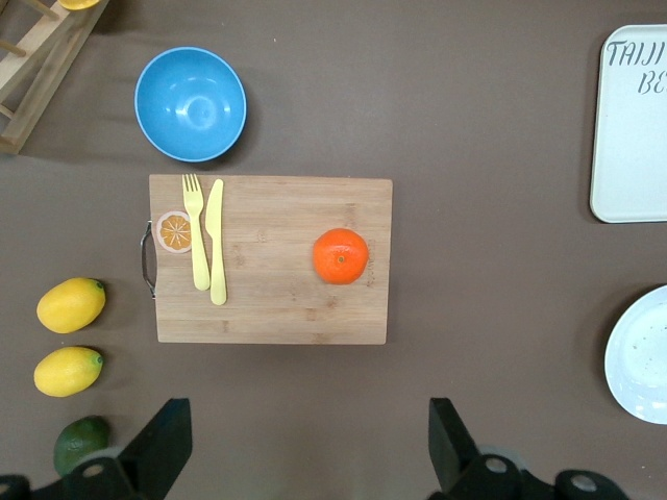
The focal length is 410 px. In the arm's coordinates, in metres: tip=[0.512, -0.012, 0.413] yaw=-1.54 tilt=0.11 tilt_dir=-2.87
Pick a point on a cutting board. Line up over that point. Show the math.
Cutting board: pixel (274, 216)
Going straight down, the gripper lands at: (321, 250)
Offset right in the picture ≈ -0.064 m
Offset up in the picture ≈ 0.039 m
Picture right, in the arm's axes = (cos(yaw), sin(yaw)) = (cos(-1.54), sin(-1.54)) = (0.031, -1.000)
Picture up, in the arm's axes = (-sin(yaw), cos(yaw)) = (1.000, 0.031)
Move = offset right × picture right + offset up × picture up = -0.064 × (0.031, -1.000) + 0.039 × (1.000, 0.031) = (0.037, 0.065) m
Goal = tip + move = (0.512, -0.012) + (0.037, 0.065) = (0.549, 0.053) m
Length of the move = √(0.037² + 0.065²) = 0.075 m
Already lined up (within 0.02 m)? 0.075 ≥ 0.02, so no
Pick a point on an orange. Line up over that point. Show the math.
Orange: pixel (339, 250)
Going straight down, the gripper lands at: (321, 250)
Offset right in the picture ≈ 0.022 m
Offset up in the picture ≈ 0.000 m
Picture right, in the arm's axes = (cos(yaw), sin(yaw)) = (cos(-1.54), sin(-1.54)) = (0.031, -1.000)
Picture up, in the arm's axes = (-sin(yaw), cos(yaw)) = (1.000, 0.031)
Move = offset right × picture right + offset up × picture up = 0.022 × (0.031, -1.000) + 0.000 × (1.000, 0.031) = (0.001, -0.022) m
Goal = tip + move = (0.512, -0.012) + (0.001, -0.022) = (0.513, -0.034) m
Length of the move = √(0.001² + (-0.022)²) = 0.022 m
Already lined up (within 0.02 m)? 0.022 ≥ 0.02, so no
